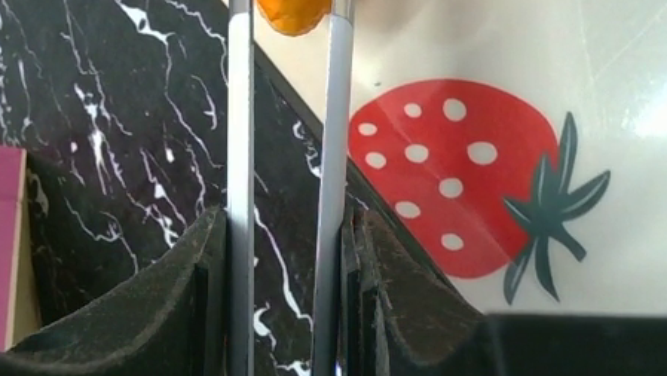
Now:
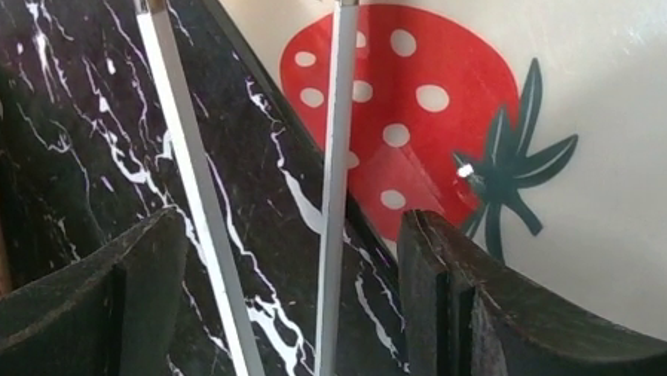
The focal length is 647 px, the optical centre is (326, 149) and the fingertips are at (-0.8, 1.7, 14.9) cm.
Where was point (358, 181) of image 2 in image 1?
[421, 229]
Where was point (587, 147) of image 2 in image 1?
[618, 178]
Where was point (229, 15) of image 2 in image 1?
[299, 94]
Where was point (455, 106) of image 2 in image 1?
[502, 158]
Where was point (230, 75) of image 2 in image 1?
[291, 152]
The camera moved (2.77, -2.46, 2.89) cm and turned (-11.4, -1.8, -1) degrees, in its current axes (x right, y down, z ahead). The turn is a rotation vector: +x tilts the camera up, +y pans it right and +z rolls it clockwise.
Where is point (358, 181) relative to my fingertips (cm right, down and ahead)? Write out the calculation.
Same point in image 1: (421, 229)
Lens distortion: small
With the camera's turn undone = (421, 229) rotated by (11.4, 1.8, 1) degrees = (441, 102)
Parallax in x = 441 - 358 = 83 px
Pixels from centre = 441 - 326 = 115 px
Depth = (focal length * move right - pixels from centre * move ahead) / parallax = (647 * 2.77 - 115 * 2.89) / 83 = (1792.19 - 332.35) / 83 = 1459.84 / 83 = 17.6 cm
Right of the camera = (x - centre x) * depth / focal length = (358 - 326) * 17.6 / 647 = 0.9 cm
Down from the camera = (y - centre y) * depth / focal length = (181 - 149) * 17.6 / 647 = 0.9 cm
Offset = (right, down, depth) - fingertips = (0.9, 0.9, 17.6) - (-0.8, 1.7, 14.9) = (1.7, -0.8, 2.7) cm
Is that point where the fingertips would close? no
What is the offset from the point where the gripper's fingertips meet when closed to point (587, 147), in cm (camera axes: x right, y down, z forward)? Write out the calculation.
Same point in image 1: (618, 178)
Lens distortion: small
With the camera's turn undone = (618, 178) rotated by (11.4, 1.8, 1) degrees = (647, 53)
Parallax in y = 53 - 147 = -94 px
Pixels from centre = 53 - 149 = -96 px
Depth = (focal length * move down - pixels from centre * move ahead) / parallax = (647 * (-2.46) - (-96) * 2.89) / (-94) = (-1591.62 - (-277.44)) / (-94) = -1314.18 / (-94) = 14.0 cm
Right of the camera = (x - centre x) * depth / focal length = (587 - 326) * 14.0 / 647 = 5.6 cm
Down from the camera = (y - centre y) * depth / focal length = (147 - 149) * 14.0 / 647 = 0.0 cm
Offset = (right, down, depth) - fingertips = (5.6, 0.0, 14.0) - (-0.8, 1.7, 14.9) = (6.4, -1.7, -0.9) cm
Is that point where the fingertips would close? no
